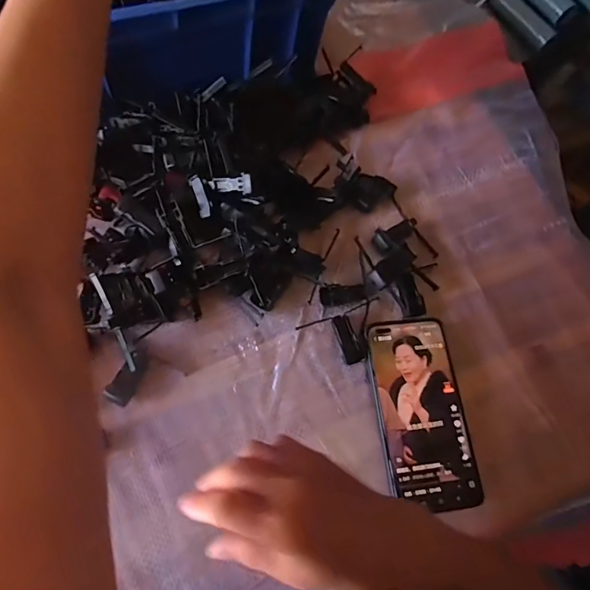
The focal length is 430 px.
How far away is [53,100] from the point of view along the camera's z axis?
0.707 feet

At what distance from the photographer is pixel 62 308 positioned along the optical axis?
0.652ft

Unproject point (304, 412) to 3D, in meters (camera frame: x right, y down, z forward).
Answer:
(0.008, 0.104, 0.377)

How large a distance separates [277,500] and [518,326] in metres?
0.315

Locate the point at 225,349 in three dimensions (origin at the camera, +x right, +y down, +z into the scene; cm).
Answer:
(-6.3, 4.9, 38.8)

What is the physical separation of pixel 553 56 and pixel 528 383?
801mm

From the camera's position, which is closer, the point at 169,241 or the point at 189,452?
the point at 189,452

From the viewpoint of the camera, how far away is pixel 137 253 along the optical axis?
40.4 centimetres

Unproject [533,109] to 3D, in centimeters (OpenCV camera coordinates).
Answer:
(31.6, -24.5, 56.6)

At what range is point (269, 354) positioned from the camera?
0.391 meters

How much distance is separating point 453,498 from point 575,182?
1.082 metres

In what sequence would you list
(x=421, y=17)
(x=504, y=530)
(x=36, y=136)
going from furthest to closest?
(x=421, y=17) > (x=504, y=530) > (x=36, y=136)

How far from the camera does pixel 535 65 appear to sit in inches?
35.60

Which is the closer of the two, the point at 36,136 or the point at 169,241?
the point at 36,136

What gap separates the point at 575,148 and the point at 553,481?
1012 mm

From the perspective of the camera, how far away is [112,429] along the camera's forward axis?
1.127ft

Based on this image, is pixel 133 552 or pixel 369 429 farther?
pixel 369 429

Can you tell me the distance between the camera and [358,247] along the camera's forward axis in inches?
16.93

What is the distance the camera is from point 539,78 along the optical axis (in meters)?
0.925

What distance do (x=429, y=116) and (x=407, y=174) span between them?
0.100 metres

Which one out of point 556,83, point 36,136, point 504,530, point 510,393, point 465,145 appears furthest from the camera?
point 556,83

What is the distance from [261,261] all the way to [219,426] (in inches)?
6.07

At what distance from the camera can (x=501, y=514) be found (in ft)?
1.196
